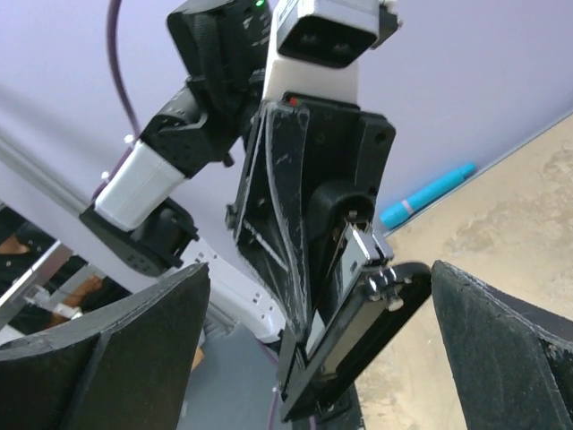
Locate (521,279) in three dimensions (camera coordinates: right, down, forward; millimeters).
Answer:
(354, 98, 551)

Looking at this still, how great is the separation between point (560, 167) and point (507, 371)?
721mm

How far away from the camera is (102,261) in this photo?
1008 mm

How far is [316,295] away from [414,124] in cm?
66.5

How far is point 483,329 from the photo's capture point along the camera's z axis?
3.74 inches

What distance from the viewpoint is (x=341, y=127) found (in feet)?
0.733

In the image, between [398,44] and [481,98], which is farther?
[481,98]

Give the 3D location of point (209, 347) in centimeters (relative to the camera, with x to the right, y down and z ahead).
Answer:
(-18.8, 33.0, 98.4)

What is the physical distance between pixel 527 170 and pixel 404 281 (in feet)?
2.245

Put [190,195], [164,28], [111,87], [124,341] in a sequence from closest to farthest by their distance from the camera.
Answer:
[124,341], [164,28], [111,87], [190,195]

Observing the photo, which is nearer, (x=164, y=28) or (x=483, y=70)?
(x=164, y=28)

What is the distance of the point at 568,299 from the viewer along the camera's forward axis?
0.485 metres

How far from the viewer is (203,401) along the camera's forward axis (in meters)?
0.850

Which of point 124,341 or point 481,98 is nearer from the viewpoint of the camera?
point 124,341

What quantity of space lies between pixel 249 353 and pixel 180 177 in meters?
0.590

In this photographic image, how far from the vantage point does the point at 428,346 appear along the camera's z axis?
58.4 cm

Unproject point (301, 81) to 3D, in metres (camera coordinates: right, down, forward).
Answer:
(0.009, -0.074, 0.219)

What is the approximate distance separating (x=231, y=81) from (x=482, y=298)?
22.9cm

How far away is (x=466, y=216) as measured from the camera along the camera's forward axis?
71.7 cm

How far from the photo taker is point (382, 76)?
28.76 inches

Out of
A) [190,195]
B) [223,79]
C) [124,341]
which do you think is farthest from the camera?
[190,195]

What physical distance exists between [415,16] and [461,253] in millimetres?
432

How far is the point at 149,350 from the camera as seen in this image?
3.96 inches
